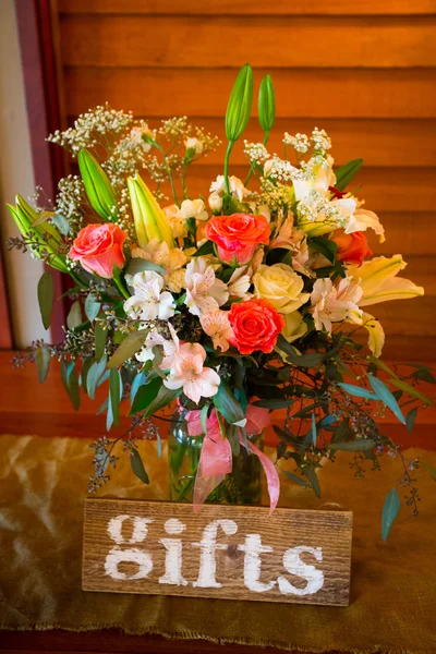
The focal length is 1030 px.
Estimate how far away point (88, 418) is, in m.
1.400
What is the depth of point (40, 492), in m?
1.186
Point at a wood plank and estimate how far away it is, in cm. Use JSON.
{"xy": [217, 552], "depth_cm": 99.7}
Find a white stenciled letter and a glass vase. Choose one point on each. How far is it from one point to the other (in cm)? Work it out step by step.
White stenciled letter: at (173, 554), depth ≈ 100.1 cm
Glass vase: at (190, 461), depth ≈ 105.7 cm
Gap across the image ≈ 8.4 cm
Depth gap = 105.7 - 100.1 = 5.6 cm
Straight-line distance = sqrt(gap across the image^2 + depth gap^2) = sqrt(8.4^2 + 5.6^2) = 10.1 cm
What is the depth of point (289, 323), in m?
0.929
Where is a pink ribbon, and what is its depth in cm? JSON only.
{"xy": [223, 455], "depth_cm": 97.9}
